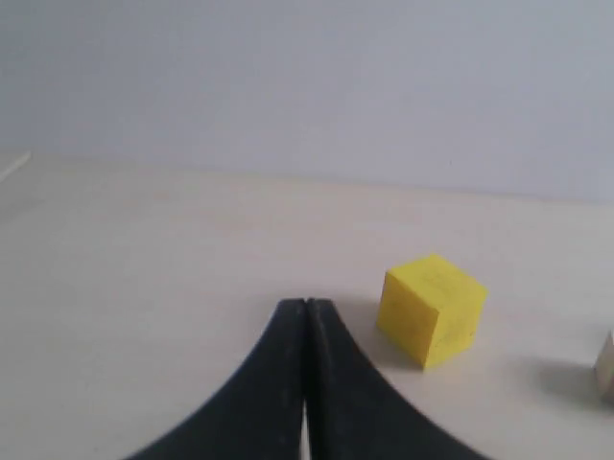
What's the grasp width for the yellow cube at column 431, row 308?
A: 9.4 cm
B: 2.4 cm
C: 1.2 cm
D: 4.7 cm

A

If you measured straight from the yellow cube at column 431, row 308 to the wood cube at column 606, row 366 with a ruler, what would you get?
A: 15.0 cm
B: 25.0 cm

A

